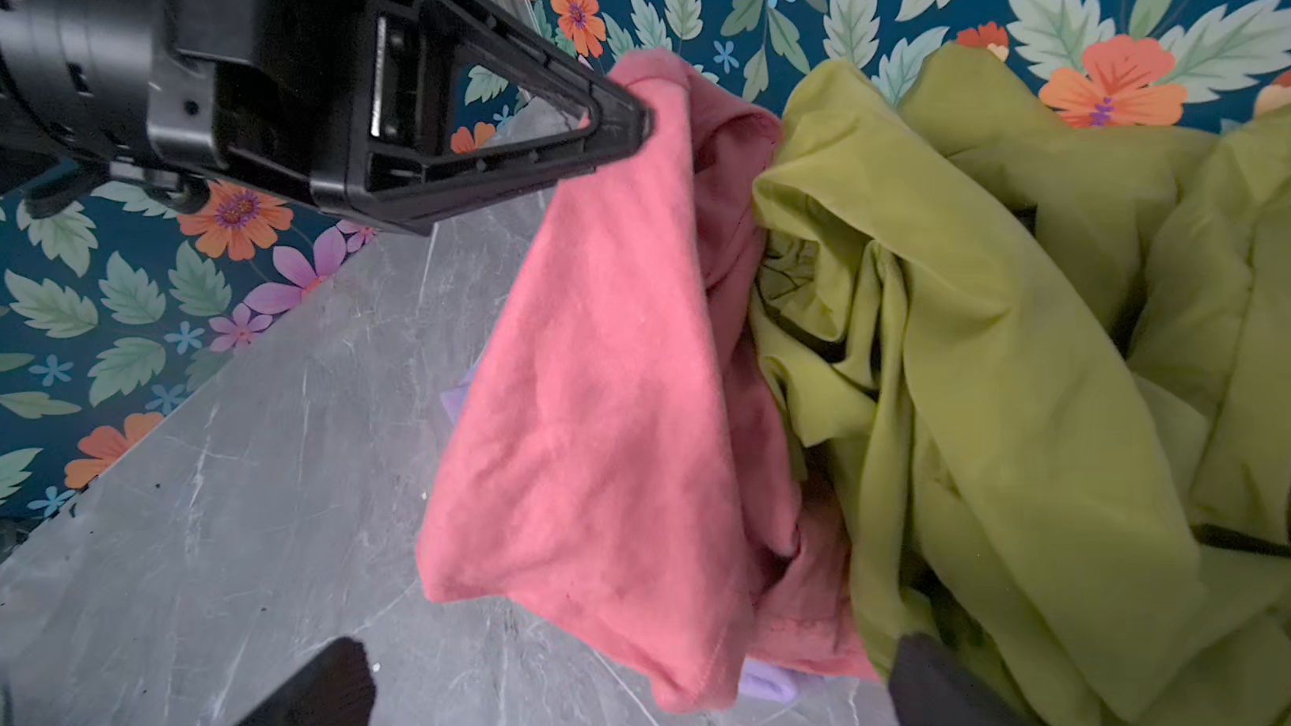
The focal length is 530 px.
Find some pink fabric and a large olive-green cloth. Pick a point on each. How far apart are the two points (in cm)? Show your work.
Pink fabric: at (617, 493), depth ≈ 16.8 cm
Large olive-green cloth: at (1055, 401), depth ≈ 14.9 cm
Offset in the image plane ≈ 12.6 cm
Depth offset = 16.8 − 14.9 = 1.9 cm
Total distance = √(offset in the image plane² + depth offset²) = √(12.6² + 1.9²) = 12.7 cm
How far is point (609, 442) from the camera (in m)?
0.168
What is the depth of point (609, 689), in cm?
29.4
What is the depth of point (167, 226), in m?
0.538
